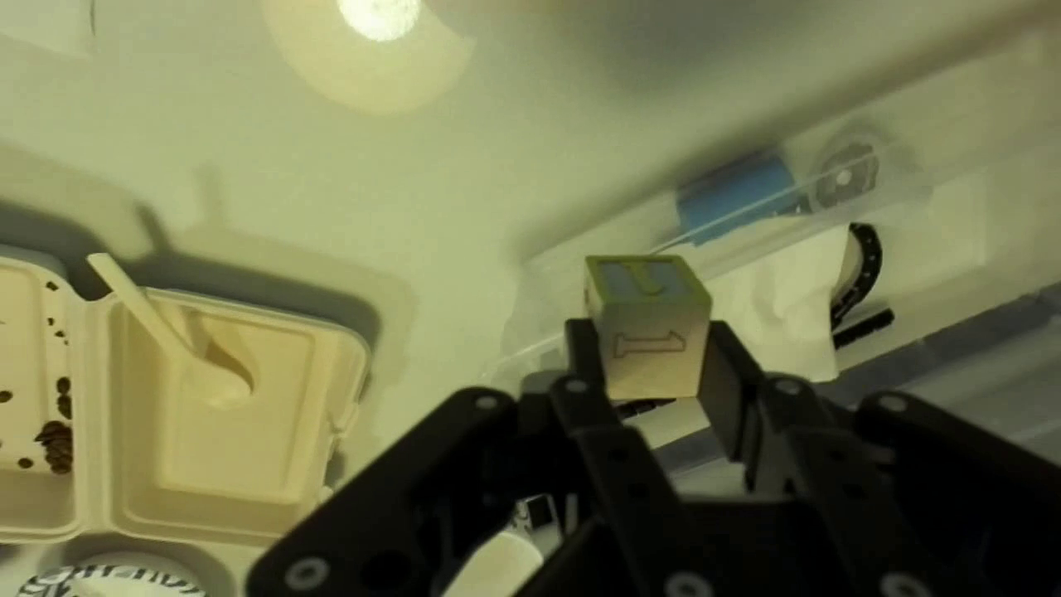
Question: Edge to edge, how wide is the small pale wooden cube at [646, 295]? In cm, please. No need to be exact. Don't use digits.
Answer: Three centimetres

